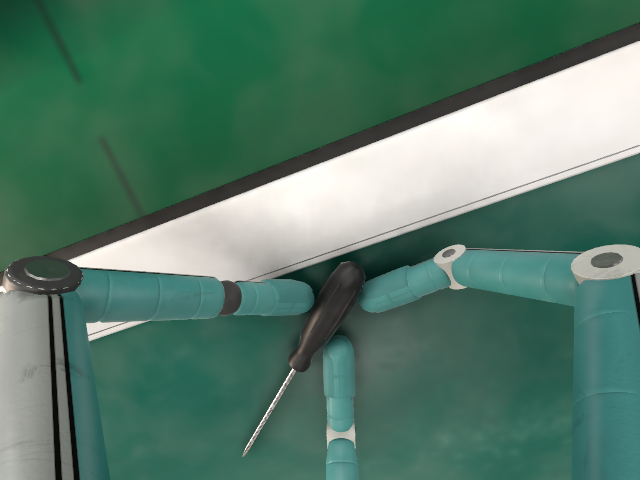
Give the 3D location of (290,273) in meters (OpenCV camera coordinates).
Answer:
(-0.014, 0.016, 0.146)

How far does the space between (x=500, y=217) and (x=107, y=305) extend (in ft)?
0.49

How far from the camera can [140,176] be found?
14.0cm

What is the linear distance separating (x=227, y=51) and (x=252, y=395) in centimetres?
16.5

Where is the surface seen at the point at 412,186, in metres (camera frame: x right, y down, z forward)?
(0.040, -0.023, 0.132)

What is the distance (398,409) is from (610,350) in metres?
0.13

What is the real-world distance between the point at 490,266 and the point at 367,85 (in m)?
0.09

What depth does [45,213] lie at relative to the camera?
147 mm

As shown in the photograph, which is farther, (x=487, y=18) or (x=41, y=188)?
(x=41, y=188)

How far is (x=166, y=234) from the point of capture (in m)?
0.14

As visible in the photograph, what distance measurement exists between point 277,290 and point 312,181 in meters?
0.05

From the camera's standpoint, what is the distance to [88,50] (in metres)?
0.13

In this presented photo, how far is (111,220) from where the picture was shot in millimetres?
146

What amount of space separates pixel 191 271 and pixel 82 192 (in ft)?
0.20

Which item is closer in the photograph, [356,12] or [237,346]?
[356,12]

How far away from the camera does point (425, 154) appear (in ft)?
0.42

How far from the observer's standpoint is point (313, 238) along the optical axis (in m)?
0.14

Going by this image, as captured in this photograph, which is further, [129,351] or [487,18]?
[129,351]

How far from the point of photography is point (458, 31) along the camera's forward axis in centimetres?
12.1

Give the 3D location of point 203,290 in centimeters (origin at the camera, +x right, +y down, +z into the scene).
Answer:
(-3.8, 1.6, 10.0)

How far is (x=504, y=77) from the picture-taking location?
12.8 centimetres
